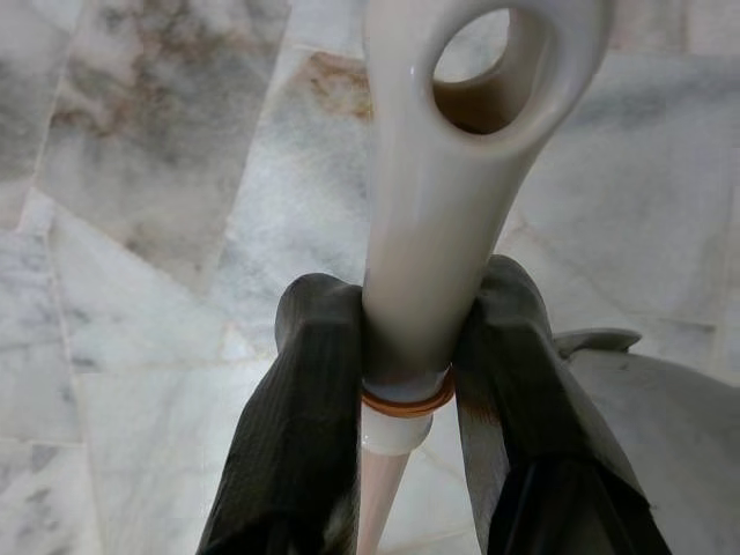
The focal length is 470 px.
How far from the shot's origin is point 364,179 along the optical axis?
2.150 ft

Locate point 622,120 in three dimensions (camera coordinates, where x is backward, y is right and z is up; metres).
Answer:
(-0.611, 0.325, 0.204)

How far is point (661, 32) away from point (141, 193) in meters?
0.75

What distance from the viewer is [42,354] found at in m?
0.72

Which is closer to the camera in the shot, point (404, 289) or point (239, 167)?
point (404, 289)

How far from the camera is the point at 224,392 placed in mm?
690

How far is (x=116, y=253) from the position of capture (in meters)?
0.70

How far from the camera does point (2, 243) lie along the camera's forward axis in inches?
28.42

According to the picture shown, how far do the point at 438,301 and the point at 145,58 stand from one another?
78.1cm

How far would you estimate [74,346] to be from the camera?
0.72 metres

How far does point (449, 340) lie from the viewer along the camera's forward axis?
0.09 meters

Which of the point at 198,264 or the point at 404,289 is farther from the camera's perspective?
the point at 198,264

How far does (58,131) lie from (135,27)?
0.20 metres

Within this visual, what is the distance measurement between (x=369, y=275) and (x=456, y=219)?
0.84 inches

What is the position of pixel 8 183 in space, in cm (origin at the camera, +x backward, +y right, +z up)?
(-71.8, -56.1, 14.3)

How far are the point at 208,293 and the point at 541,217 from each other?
48.1 centimetres

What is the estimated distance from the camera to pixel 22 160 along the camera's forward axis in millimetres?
715

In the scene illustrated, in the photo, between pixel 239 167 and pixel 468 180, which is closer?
pixel 468 180

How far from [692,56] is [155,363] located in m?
0.85

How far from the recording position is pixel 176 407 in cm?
70.1

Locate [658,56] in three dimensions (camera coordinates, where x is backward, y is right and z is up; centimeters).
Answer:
(-60.6, 36.9, 28.6)
